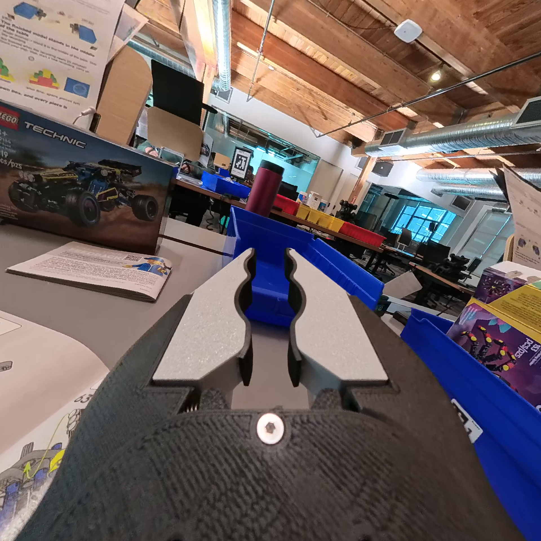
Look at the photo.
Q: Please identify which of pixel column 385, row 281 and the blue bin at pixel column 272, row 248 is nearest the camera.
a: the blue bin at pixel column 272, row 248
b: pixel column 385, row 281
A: a: the blue bin at pixel column 272, row 248
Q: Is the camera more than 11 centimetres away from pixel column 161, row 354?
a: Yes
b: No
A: b: No
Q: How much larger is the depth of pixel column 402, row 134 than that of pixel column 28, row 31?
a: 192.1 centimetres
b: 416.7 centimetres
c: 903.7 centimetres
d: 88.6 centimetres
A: b: 416.7 centimetres
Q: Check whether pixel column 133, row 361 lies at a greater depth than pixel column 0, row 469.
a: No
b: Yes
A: a: No
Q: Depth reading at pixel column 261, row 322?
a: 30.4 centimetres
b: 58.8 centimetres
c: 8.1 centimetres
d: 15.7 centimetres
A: a: 30.4 centimetres
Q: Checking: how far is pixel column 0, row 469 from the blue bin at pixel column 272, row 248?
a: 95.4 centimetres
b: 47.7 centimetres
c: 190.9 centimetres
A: b: 47.7 centimetres
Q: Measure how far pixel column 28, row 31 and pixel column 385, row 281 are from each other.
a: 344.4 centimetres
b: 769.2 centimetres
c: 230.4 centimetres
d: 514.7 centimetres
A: d: 514.7 centimetres
